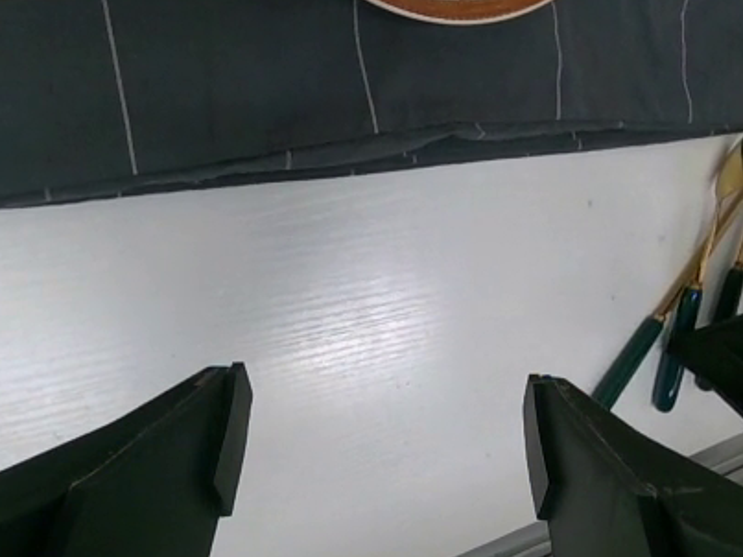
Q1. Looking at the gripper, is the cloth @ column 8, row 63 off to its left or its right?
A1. Left

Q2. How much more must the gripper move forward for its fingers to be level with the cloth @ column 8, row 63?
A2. 131 mm

